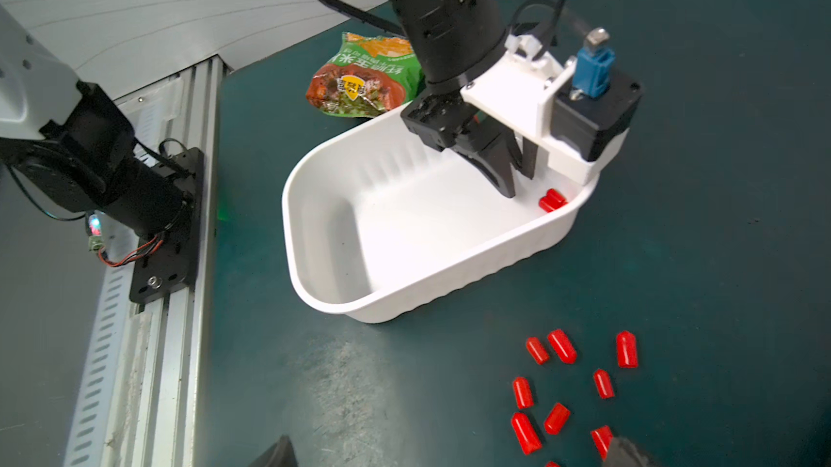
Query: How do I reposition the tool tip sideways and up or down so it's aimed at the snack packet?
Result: left 90 millimetres and up 108 millimetres
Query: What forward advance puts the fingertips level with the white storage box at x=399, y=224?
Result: approximately 263 millimetres
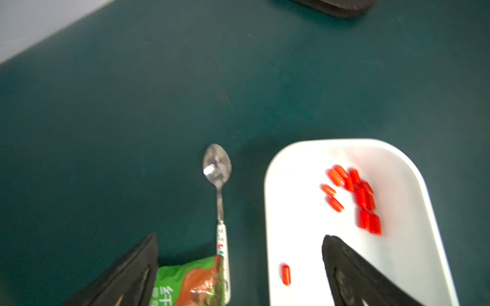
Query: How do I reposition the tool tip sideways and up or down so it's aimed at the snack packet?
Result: left 58 millimetres and down 111 millimetres
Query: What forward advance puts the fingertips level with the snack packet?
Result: approximately 38 millimetres
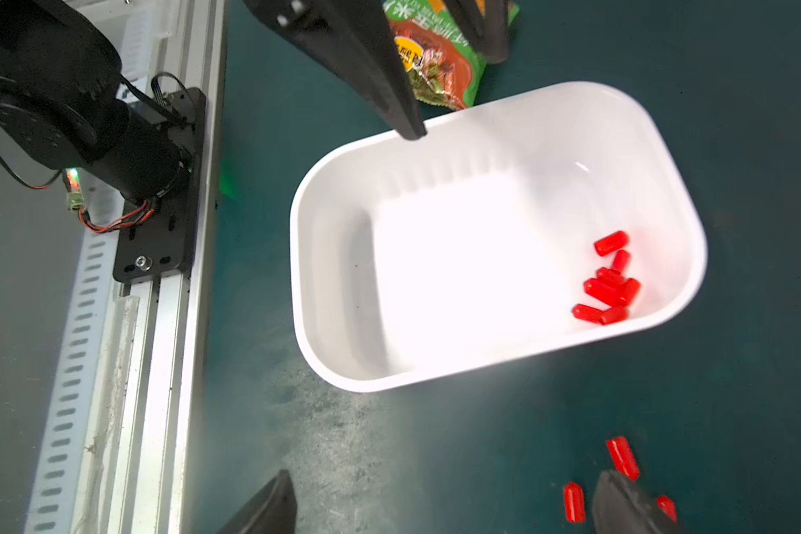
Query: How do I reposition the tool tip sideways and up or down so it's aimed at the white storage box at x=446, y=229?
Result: right 5 millimetres and up 1 millimetre
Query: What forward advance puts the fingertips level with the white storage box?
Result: approximately 234 millimetres
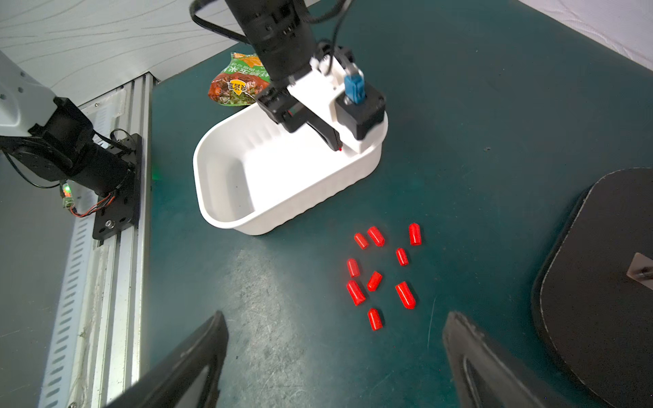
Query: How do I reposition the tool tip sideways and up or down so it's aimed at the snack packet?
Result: left 159 millimetres and up 85 millimetres
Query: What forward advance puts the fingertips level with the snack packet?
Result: approximately 386 millimetres
